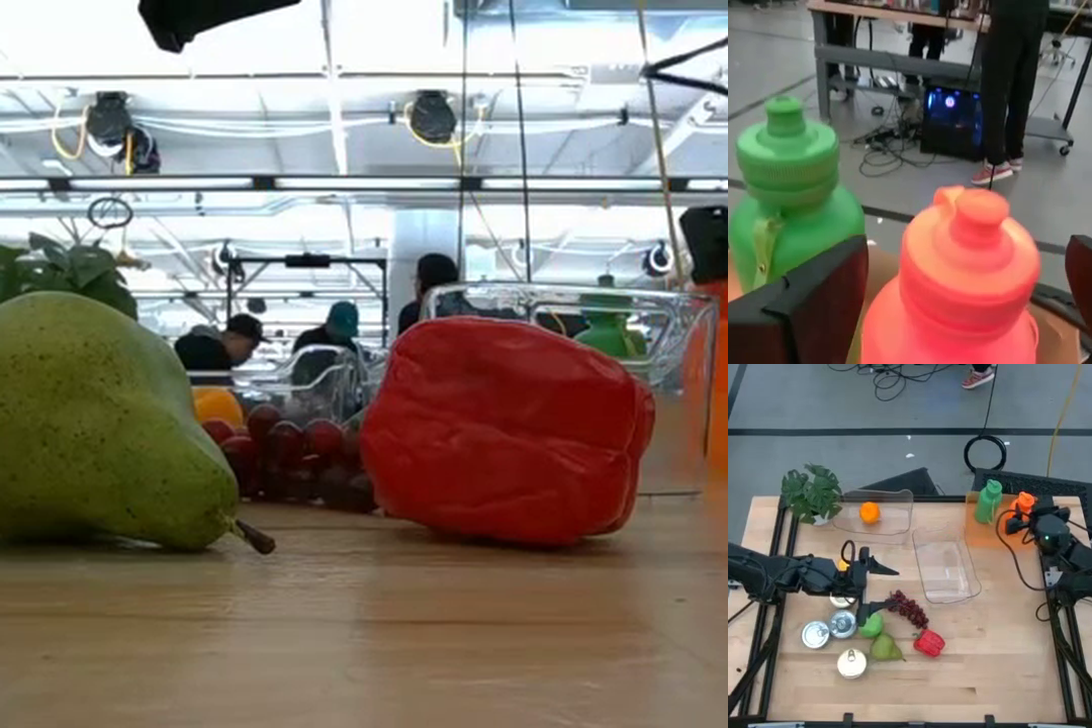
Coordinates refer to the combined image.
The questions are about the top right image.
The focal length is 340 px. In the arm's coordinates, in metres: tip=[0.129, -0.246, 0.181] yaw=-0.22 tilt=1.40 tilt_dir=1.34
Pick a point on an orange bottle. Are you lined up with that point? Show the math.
Orange bottle: at (969, 287)
Spot straight below the gripper: (959, 275)
Gap right in the image ≈ 0.004 m
Gap up in the image ≈ -0.003 m
Image right, in the arm's axes = (cos(yaw), sin(yaw)) = (cos(-0.22), sin(-0.22)) = (0.976, -0.218)
Image up, in the arm's axes = (-sin(yaw), cos(yaw)) = (0.218, 0.976)
Move = gap right × image right + gap up × image up = 0.004 × (0.976, -0.218) + (-0.003) × (0.218, 0.976) = (0.003, -0.004) m
Goal = tip + move = (0.129, -0.246) + (0.003, -0.004) = (0.132, -0.250) m
Length of the move = √(0.003² + (-0.004)²) = 0.005 m
Lined up (within 0.02 m)? 0.005 < 0.02, so yes
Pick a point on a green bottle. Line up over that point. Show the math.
Green bottle: at (791, 203)
Spot straight below the gripper: (959, 275)
Gap right in the image ≈ -0.079 m
Gap up in the image ≈ 0.056 m
Image right, in the arm's axes = (cos(yaw), sin(yaw)) = (cos(-0.22), sin(-0.22)) = (0.976, -0.218)
Image up, in the arm's axes = (-sin(yaw), cos(yaw)) = (0.218, 0.976)
Move = gap right × image right + gap up × image up = -0.079 × (0.976, -0.218) + 0.056 × (0.218, 0.976) = (-0.065, 0.072) m
Goal = tip + move = (0.129, -0.246) + (-0.065, 0.072) = (0.064, -0.174) m
Length of the move = √((-0.065)² + 0.072²) = 0.097 m
Lined up to begin with (within 0.02 m)? 0.097 ≥ 0.02, so no
